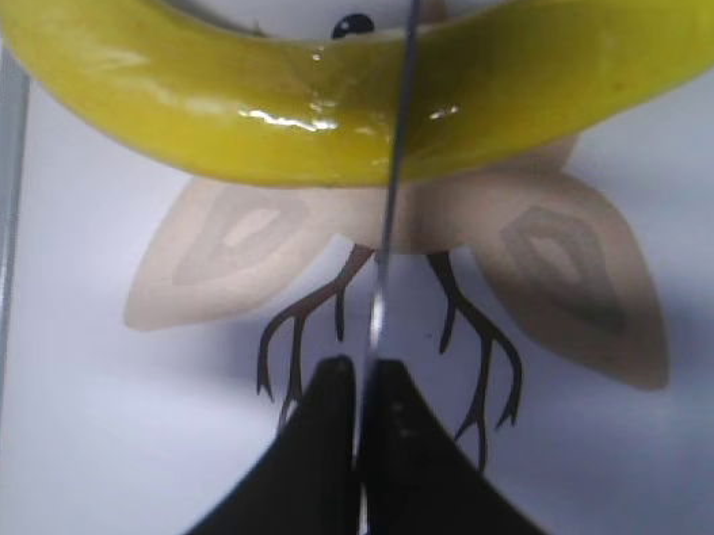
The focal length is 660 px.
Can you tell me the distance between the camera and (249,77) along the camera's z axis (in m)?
0.135

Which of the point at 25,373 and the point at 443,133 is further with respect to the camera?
the point at 25,373

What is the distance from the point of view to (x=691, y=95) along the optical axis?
0.539 ft

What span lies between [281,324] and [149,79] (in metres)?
0.069

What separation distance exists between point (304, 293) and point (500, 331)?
5.1 cm

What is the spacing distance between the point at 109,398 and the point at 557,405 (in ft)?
0.381

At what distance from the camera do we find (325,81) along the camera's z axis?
0.135 meters

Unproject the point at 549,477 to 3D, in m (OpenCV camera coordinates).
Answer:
(0.049, 0.054, 0.176)

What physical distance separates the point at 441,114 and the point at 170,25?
0.060m

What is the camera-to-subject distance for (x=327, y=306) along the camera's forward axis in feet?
0.564

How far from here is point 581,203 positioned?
16.7 centimetres

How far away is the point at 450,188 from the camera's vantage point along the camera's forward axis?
16.7 cm

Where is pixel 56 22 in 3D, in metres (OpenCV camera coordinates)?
(-0.063, -0.051, 0.137)

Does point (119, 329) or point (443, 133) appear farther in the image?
point (119, 329)

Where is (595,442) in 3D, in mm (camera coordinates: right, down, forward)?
(61, 45, 175)

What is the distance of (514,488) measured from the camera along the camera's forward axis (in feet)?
0.578

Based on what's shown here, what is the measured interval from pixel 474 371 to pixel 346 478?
8.6 centimetres

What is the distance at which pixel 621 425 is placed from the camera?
0.174m

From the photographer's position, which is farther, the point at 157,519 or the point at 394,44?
the point at 157,519

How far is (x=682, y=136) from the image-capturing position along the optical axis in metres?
0.165

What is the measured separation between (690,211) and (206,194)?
122 mm
